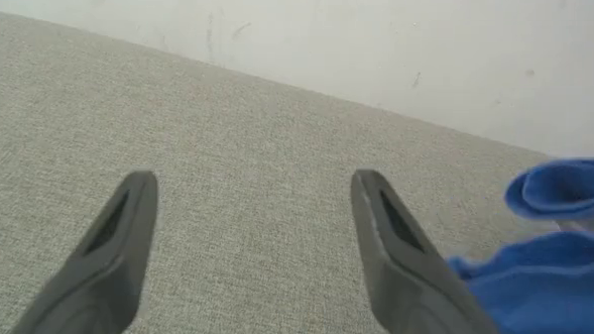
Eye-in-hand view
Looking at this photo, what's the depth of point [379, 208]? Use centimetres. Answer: 9.4 cm.
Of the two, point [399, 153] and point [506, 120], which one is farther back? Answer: Point [506, 120].
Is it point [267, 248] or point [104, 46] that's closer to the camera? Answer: Point [267, 248].
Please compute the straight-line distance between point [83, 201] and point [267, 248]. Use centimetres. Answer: 10.4 cm.
